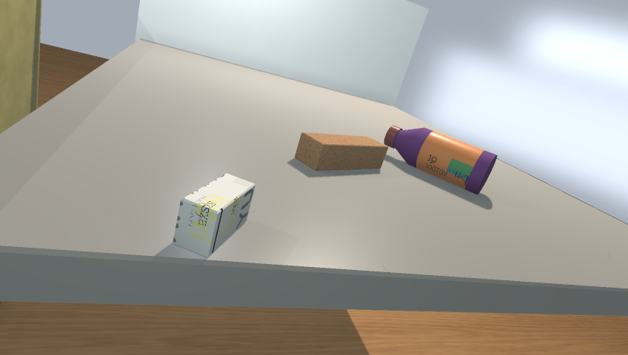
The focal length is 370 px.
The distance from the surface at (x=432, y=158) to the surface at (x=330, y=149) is 7 in.
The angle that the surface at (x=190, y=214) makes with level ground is 90 deg.
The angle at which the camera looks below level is 19 deg.
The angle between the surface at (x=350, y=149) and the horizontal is 89 deg.
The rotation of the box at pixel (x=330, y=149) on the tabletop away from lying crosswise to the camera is 43 deg.
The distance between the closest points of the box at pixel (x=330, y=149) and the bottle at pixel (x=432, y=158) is 2 in.
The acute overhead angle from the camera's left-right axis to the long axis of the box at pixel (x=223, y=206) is 76 deg.
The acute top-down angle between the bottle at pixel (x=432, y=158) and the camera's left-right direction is 35 deg.
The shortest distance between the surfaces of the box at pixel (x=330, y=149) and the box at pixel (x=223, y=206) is 6 in.
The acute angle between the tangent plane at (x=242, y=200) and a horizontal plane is 90 deg.
